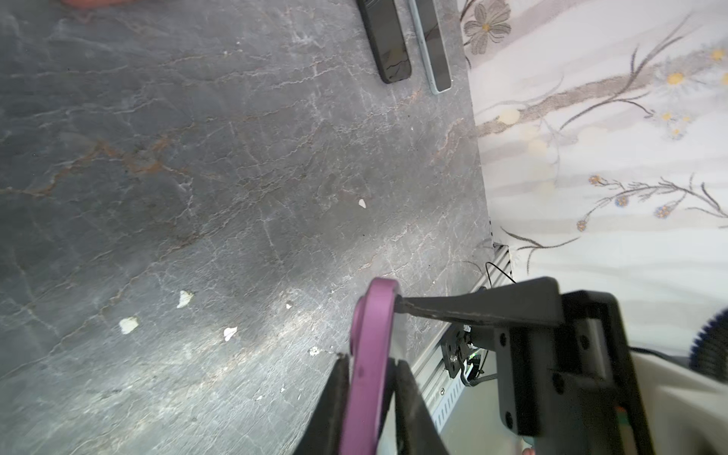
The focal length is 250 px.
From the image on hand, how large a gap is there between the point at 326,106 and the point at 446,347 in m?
0.383

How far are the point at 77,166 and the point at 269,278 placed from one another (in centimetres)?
13.2

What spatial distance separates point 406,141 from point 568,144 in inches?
17.18

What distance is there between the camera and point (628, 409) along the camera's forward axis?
0.342 ft

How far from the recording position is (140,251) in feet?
0.527

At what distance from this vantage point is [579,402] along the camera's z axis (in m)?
0.105

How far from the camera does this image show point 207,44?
19.4cm

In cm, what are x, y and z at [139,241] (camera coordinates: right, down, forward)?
(-14.7, 1.0, 16.0)

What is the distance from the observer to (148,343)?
161mm

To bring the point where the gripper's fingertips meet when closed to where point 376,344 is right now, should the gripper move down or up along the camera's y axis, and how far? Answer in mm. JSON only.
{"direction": "up", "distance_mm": 21}

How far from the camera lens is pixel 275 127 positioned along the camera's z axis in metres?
0.231

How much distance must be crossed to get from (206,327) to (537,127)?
0.716 metres

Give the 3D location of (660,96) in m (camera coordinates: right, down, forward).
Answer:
(0.532, -0.222, 0.469)

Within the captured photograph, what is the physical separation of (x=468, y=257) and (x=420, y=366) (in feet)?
0.774

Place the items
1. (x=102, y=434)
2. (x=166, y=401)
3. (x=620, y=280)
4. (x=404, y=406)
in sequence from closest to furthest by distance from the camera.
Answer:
(x=404, y=406), (x=102, y=434), (x=166, y=401), (x=620, y=280)

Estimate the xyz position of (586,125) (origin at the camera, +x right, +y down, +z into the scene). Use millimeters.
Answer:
(458, -199, 545)

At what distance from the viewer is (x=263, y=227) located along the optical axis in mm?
218

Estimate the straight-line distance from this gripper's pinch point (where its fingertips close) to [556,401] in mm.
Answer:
91

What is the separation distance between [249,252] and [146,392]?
0.100m

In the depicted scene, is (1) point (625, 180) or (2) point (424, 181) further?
(1) point (625, 180)

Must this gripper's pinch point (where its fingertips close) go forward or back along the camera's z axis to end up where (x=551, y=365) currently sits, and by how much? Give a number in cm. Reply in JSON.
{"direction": "forward", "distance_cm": 3.4}

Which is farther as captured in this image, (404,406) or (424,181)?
(424,181)

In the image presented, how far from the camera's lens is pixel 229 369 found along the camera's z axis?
19.3cm

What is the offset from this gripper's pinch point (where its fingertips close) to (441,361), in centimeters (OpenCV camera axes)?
(11.5, 16.1, 32.6)

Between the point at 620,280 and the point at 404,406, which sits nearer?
the point at 404,406

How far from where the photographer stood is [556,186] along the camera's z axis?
1.991 ft

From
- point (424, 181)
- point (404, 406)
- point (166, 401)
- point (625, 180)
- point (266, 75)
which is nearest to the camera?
point (404, 406)
